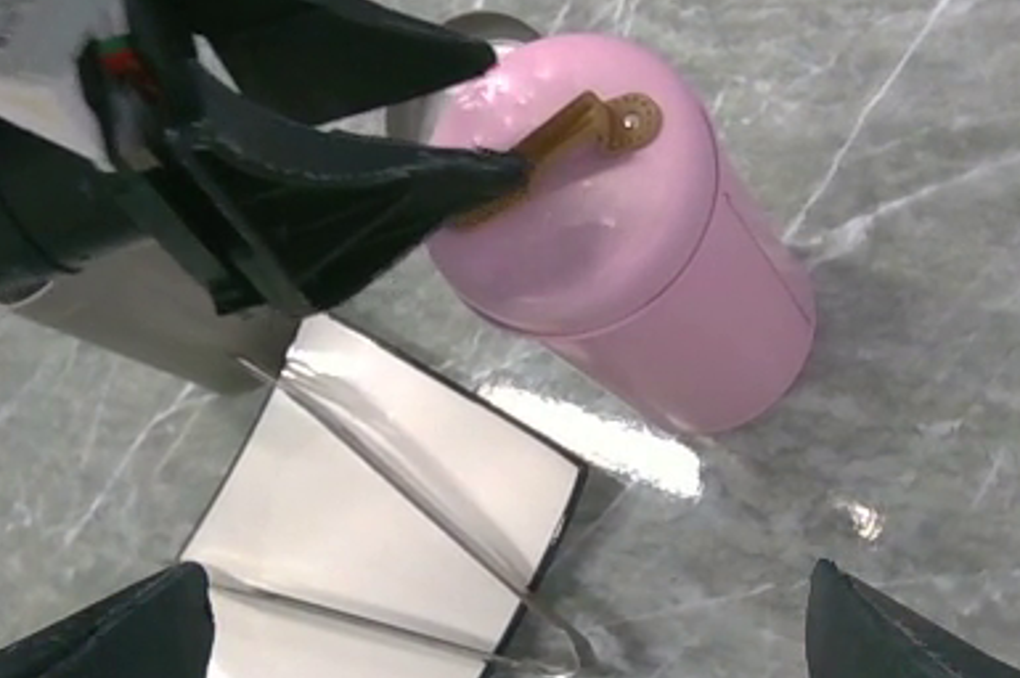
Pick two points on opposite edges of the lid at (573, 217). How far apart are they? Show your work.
Physical span ≈ 11.1 cm
Edges: (573, 35), (573, 335)
Span in pixels = 335 - 35 = 300 px
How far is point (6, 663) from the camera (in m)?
0.105
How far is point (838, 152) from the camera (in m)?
0.497
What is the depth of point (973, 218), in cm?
45.9
